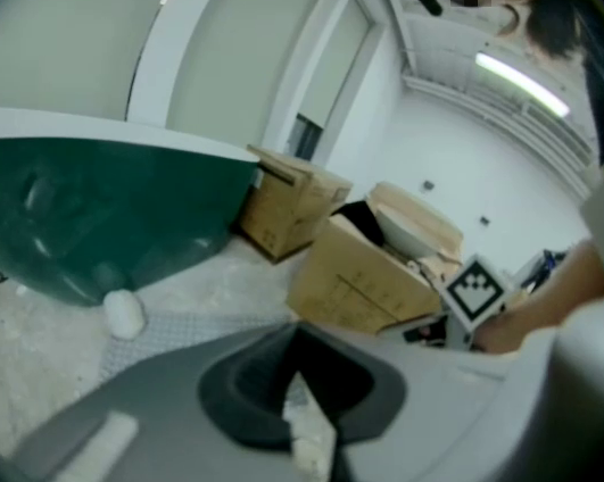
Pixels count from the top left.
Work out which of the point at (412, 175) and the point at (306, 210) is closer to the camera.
point at (306, 210)

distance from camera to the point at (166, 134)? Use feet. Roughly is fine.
2

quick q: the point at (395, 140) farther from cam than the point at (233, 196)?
yes

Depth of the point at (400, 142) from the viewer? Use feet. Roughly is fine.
8

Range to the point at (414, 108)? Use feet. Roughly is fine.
7

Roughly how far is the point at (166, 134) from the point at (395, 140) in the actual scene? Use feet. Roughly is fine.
11

